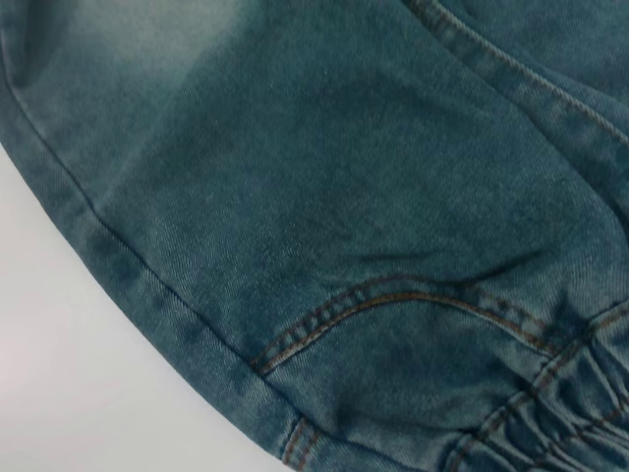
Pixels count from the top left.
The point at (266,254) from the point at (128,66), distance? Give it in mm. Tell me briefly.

Straight-line distance, the point at (266,254) to the point at (128,66): 135 millimeters.

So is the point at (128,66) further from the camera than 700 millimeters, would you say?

No.

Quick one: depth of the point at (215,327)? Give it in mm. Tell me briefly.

In camera coordinates, the point at (215,327) has a depth of 253 millimeters.

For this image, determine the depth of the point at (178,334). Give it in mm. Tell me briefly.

The camera is separated from the point at (178,334) by 255 millimeters.

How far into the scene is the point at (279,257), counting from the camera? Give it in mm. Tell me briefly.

The point at (279,257) appears at a camera distance of 255 millimeters.

